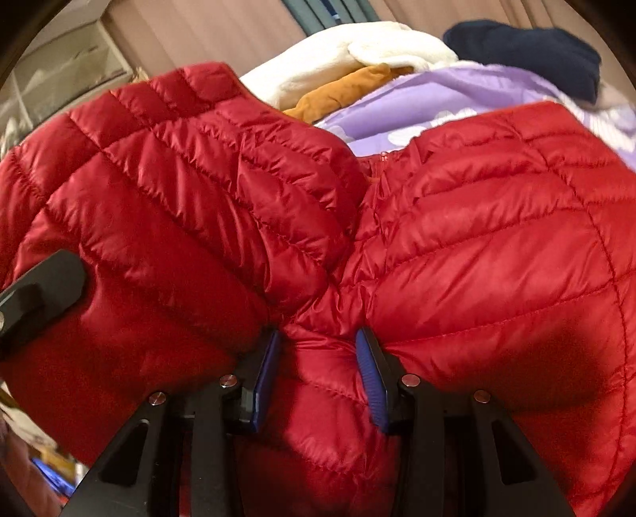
Prompt: Estimate how far from the lens the jacket at <477, 259> is. Measure in cm.
Response: about 8.3 centimetres

Prompt: Under 30 centimetres from the camera, the spot at <279, 304>?
Response: yes

Prompt: How much distance separates the camera from the spot at <335, 316>? Measure in cm.
Response: about 12.2 centimetres

Prompt: depth of the spot at <293, 307>
Measure in cm.
Response: about 12.1 centimetres

Prompt: I want the one farther from the camera, the spot at <404, 311> or the spot at <174, 285>.
Response: the spot at <404, 311>

Prompt: Length of the straight line joining the spot at <279, 304> and the jacket at <477, 259>? Measure in cm.
Response: about 9.4 centimetres

Prompt: Quick one: the spot at <398, 257> nearer the lens than the spot at <432, 401>?
Response: no

